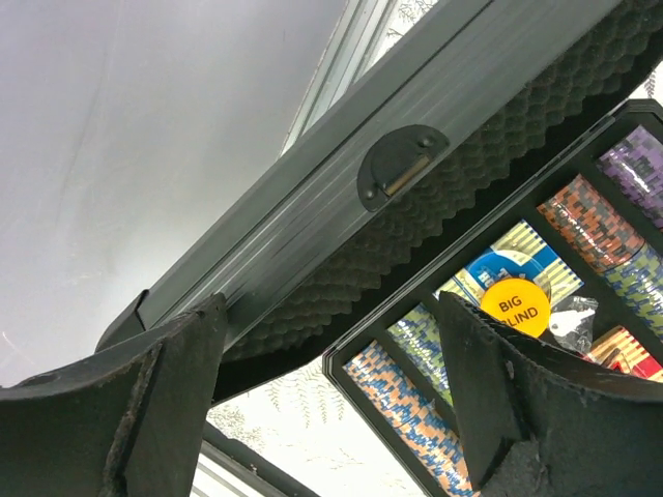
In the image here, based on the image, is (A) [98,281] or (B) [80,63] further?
(A) [98,281]

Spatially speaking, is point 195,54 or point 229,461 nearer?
point 195,54

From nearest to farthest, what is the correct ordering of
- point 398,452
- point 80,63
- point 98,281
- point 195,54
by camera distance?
point 80,63, point 195,54, point 98,281, point 398,452

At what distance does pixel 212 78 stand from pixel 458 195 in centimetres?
19.1

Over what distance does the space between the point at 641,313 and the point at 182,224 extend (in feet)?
1.18

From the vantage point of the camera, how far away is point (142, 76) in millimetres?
226

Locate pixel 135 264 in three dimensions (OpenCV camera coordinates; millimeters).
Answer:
(-153, 11, 305)

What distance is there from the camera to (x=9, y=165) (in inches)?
7.25

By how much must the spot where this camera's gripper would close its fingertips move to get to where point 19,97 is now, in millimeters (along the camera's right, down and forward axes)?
(-136, -85, 24)

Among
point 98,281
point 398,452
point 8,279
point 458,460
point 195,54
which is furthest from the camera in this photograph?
point 398,452

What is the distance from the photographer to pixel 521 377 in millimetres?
79

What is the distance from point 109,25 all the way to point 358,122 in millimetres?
147

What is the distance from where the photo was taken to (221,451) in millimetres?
457

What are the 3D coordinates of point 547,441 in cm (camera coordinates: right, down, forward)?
(3.6, 3.3, 6.9)

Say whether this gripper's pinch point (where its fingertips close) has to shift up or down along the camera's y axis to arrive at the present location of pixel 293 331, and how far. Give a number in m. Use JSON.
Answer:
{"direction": "down", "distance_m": 0.044}

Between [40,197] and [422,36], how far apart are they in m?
0.20

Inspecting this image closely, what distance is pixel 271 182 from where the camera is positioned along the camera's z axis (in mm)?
147

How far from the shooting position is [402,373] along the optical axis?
0.34 meters

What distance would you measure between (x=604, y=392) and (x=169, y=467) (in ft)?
0.29

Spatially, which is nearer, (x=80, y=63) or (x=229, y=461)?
(x=80, y=63)

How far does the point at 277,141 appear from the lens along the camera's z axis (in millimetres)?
408

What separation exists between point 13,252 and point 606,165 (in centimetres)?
37.7

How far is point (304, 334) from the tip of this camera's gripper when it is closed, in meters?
0.19

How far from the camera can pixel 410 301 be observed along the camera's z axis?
13.28 inches

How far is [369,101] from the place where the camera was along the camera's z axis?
135 millimetres

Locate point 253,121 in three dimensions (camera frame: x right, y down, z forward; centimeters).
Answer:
(-7.3, -11.1, 35.2)

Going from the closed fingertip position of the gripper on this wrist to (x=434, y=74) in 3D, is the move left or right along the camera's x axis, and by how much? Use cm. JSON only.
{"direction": "right", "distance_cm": 3.3}
